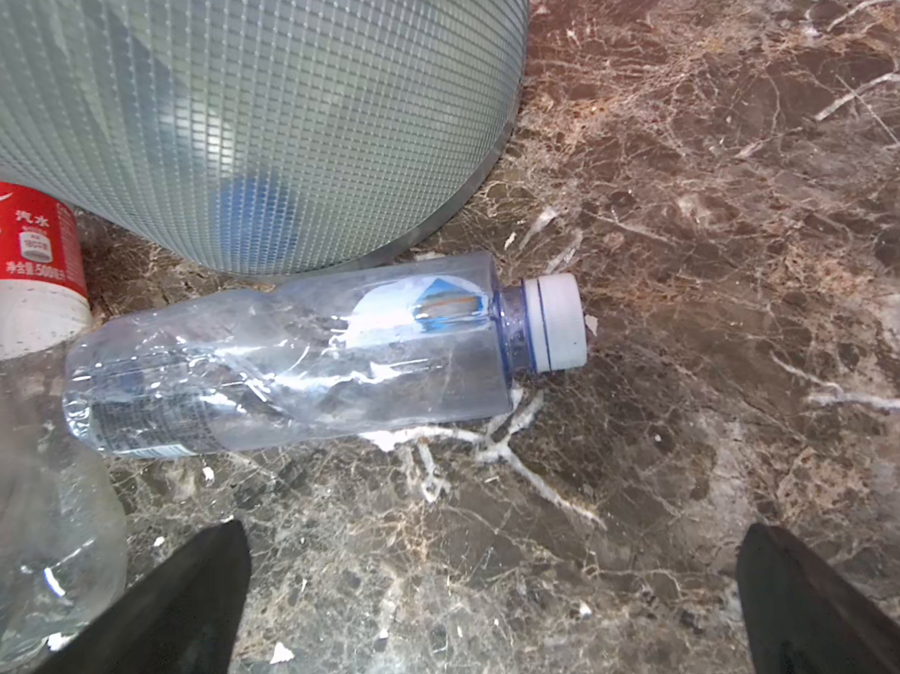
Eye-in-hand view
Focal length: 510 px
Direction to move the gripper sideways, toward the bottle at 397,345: left.
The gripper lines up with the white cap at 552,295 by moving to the right.
